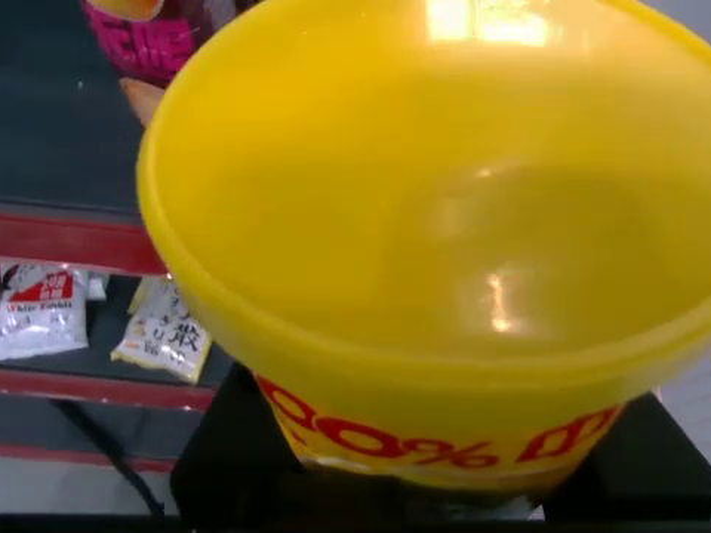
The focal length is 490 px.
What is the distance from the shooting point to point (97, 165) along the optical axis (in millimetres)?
354

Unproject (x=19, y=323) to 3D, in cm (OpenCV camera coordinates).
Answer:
(-48.3, 8.2, 71.5)

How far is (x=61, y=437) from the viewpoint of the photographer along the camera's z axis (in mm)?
1040

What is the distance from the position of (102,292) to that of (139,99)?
0.572 meters

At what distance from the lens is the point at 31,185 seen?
1.121 ft

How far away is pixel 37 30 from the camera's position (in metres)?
0.443

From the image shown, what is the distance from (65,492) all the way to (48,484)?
42 millimetres

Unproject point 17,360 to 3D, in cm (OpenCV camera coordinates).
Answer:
(-48.4, 13.5, 71.1)

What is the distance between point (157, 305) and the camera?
726 mm

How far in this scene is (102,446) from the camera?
1035 mm

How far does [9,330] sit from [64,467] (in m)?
0.504

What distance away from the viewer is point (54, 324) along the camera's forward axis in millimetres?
715

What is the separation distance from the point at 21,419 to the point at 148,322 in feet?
1.927

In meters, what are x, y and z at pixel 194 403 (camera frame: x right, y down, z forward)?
(-0.234, 0.200, 0.714)

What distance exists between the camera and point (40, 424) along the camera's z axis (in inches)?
41.48

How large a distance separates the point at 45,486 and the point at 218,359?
0.655 metres

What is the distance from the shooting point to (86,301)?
74.5 centimetres
